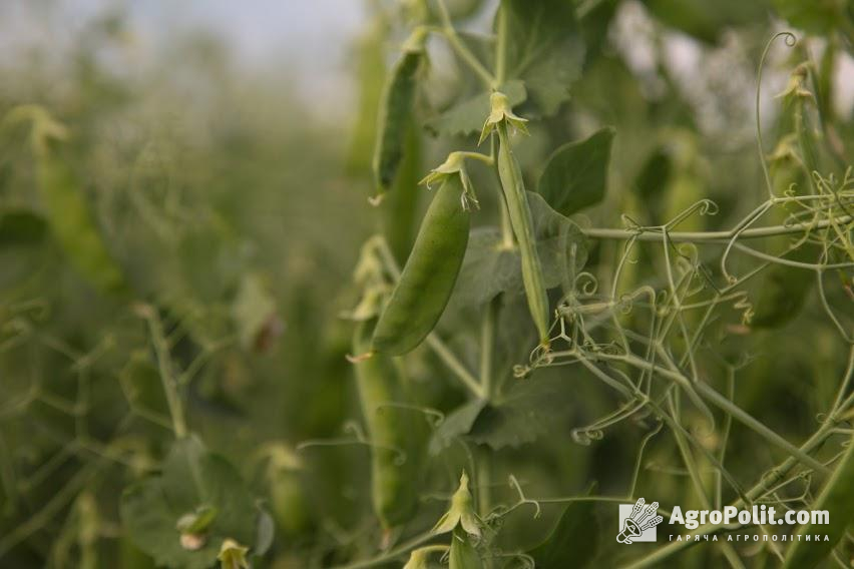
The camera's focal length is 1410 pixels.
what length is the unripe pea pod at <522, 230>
62 mm
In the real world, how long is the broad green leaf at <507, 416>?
46 mm
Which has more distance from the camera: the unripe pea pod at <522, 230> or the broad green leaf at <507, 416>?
The broad green leaf
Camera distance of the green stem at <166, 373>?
517 mm
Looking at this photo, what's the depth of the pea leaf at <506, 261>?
430 mm
